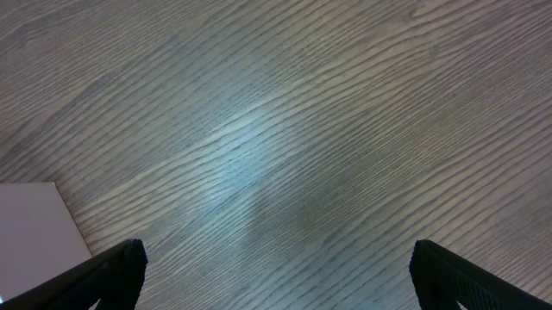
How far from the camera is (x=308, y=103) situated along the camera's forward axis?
31.9 centimetres

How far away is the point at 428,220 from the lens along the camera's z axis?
12.16 inches

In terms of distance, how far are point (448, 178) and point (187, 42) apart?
0.34 metres

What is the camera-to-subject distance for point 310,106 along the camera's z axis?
0.32 metres

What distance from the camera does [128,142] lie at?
1.032ft

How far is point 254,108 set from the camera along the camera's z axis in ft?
1.04

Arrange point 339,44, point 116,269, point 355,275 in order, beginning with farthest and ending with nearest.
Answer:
point 339,44 > point 355,275 > point 116,269

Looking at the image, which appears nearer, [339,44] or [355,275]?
[355,275]

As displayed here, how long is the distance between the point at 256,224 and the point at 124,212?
0.15 meters

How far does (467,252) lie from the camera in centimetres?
30.6

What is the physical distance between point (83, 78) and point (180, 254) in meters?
0.23

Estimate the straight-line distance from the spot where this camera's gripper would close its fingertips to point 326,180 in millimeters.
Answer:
225

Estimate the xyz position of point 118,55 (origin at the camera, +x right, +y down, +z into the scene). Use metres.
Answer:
(-0.180, -0.114, 0.322)

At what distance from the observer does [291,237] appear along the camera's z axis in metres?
0.31

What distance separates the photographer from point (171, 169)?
1.024 feet

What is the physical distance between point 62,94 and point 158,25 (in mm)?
136

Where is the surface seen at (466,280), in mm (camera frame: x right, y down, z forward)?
(46, 31, 67)

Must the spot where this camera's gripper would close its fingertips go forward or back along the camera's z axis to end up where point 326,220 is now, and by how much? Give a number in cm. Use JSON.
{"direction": "forward", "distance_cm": 21.4}

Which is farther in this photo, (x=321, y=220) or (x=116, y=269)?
(x=321, y=220)

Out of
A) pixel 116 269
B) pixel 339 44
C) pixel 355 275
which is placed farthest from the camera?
pixel 339 44

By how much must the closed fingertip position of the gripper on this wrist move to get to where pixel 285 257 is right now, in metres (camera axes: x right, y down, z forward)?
(0.013, 0.079, 0.210)

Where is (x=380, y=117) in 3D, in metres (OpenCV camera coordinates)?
(0.122, -0.041, 0.318)

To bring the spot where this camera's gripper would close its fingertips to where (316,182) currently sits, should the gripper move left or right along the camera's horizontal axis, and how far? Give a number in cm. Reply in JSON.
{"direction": "right", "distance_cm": 4.8}

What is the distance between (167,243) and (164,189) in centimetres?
5.9

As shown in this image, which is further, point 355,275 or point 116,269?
point 355,275

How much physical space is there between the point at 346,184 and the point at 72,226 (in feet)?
0.99

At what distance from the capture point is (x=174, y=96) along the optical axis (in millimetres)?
319
